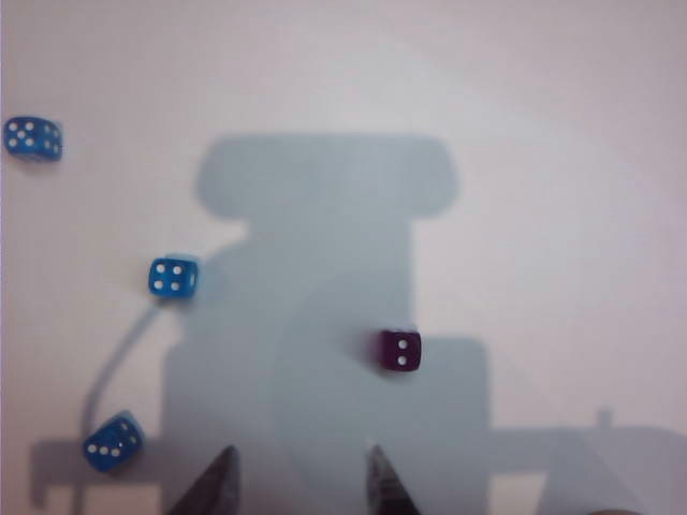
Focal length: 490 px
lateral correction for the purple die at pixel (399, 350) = right
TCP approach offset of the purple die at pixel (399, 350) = 0.05 m
